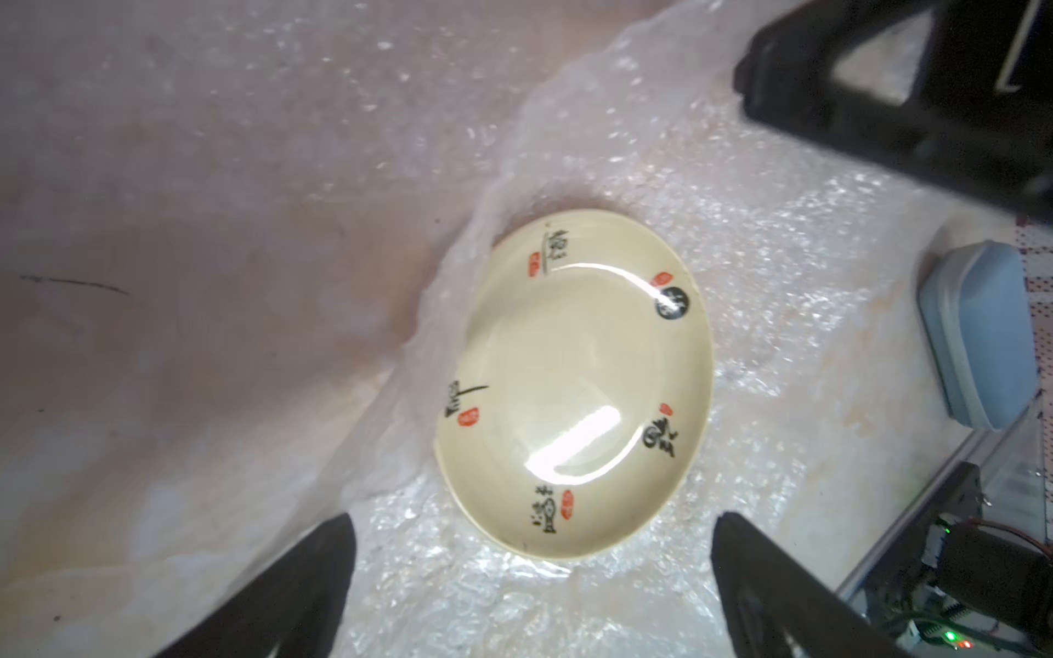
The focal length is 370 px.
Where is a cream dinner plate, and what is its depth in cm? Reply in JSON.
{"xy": [576, 388], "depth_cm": 18.7}
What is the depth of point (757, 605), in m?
0.076
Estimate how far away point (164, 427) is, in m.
0.123
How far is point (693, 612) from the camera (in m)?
0.234
